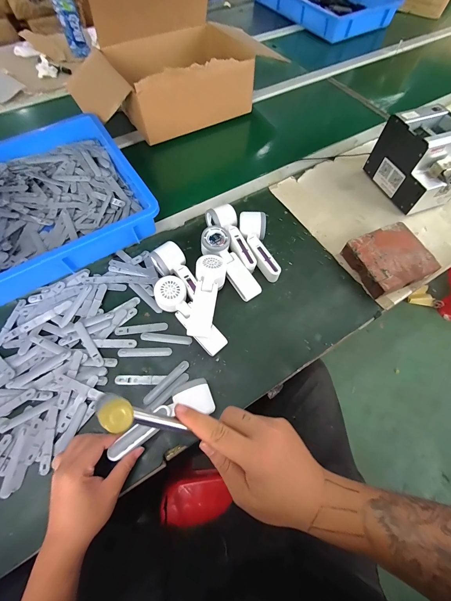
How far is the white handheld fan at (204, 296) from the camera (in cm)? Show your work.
Edges: (212, 254), (200, 337)
Real span ≈ 16.1 cm
Span in pixels = √((212 - 200)² + (337 - 254)²) = 84 px
Focal length ≈ 260 px
Depth = focal length · real span / span in pixels = 260 · 16.1 / 84 = 49.8 cm
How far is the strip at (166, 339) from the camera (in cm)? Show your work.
Edges: (140, 336), (192, 341)
Real span ≈ 9.9 cm
Span in pixels = √((192 - 140)² + (341 - 336)²) = 52 px
Depth = focal length · real span / span in pixels = 260 · 9.9 / 52 = 49.5 cm
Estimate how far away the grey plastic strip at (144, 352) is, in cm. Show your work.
Edges: (117, 353), (172, 351)
Real span ≈ 10.2 cm
Span in pixels = √((172 - 117)² + (353 - 351)²) = 55 px
Depth = focal length · real span / span in pixels = 260 · 10.2 / 55 = 48.2 cm
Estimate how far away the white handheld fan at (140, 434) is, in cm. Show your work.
Edges: (106, 451), (213, 397)
Real span ≈ 18.5 cm
Span in pixels = √((213 - 106)² + (451 - 397)²) = 120 px
Depth = focal length · real span / span in pixels = 260 · 18.5 / 120 = 40.1 cm
